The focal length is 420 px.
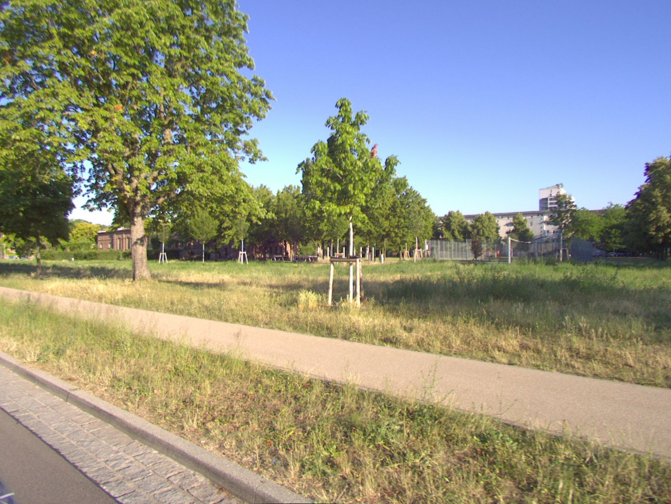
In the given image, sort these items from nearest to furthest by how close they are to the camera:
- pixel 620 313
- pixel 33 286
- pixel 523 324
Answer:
pixel 523 324 < pixel 620 313 < pixel 33 286

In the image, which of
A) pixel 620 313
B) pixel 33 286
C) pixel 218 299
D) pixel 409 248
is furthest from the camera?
pixel 409 248

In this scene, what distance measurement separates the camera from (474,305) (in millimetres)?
10145

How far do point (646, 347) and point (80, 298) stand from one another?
588 inches

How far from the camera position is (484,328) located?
712 cm

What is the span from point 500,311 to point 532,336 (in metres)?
2.79

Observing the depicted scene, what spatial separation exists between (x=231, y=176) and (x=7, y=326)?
27.6ft

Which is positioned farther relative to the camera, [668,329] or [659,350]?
[668,329]

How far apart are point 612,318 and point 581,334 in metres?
2.07

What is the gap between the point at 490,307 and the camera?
9388 millimetres

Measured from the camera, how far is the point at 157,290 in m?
13.7

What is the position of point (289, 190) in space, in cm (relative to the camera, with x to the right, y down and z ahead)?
(-622, -804, 5556)

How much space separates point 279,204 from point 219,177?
41.7 m

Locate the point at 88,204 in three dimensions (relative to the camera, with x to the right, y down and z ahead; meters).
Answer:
(-10.85, -2.01, 17.62)

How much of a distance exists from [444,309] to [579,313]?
2.62 meters

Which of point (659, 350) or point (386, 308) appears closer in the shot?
point (659, 350)

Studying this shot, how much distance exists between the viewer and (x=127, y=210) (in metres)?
15.8

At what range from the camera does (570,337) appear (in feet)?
21.2

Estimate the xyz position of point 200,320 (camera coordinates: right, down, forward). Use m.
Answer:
(-3.08, 1.52, 9.35)

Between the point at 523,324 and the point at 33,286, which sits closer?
the point at 523,324

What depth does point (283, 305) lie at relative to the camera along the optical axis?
402 inches

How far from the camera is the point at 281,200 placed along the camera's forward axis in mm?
53877

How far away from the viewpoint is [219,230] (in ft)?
176
